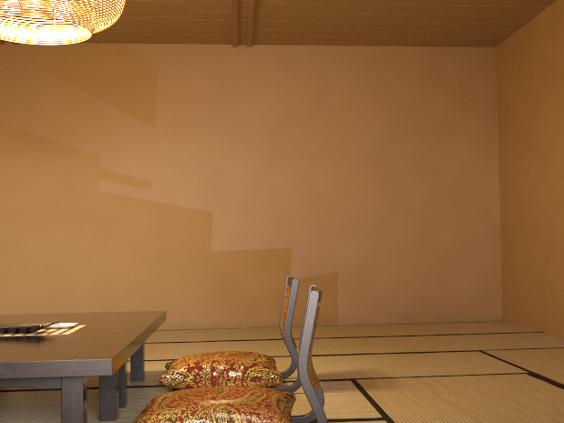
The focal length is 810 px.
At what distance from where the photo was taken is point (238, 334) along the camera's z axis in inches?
259

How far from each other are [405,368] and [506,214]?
3.01 m

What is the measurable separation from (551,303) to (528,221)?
0.79 meters

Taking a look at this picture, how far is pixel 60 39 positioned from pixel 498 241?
182 inches

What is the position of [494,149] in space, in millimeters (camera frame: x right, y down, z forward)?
(1936, -569, 7292)

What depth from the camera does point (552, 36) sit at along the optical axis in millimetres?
6020

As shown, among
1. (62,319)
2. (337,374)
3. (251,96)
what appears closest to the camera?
(62,319)

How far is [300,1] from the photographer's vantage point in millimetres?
5954

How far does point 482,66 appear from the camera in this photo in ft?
24.0

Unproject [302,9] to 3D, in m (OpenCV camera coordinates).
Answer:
(0.16, -1.53, 6.16)

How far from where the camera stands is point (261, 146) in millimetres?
7174

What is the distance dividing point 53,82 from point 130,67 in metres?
0.67

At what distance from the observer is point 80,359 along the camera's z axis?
2510 millimetres

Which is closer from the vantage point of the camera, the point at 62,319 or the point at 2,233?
the point at 62,319

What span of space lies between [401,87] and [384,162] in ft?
2.31

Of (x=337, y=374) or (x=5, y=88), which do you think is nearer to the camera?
(x=337, y=374)

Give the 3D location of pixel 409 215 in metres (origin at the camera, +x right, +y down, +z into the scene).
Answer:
(1.15, 0.04, 7.22)

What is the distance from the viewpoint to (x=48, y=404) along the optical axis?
3.70 m

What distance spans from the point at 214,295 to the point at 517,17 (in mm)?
3435

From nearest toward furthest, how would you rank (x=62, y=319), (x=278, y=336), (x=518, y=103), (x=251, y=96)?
(x=62, y=319) → (x=278, y=336) → (x=518, y=103) → (x=251, y=96)

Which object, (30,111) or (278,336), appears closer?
(278,336)

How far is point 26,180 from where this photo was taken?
23.1 feet

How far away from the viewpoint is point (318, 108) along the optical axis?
7219mm
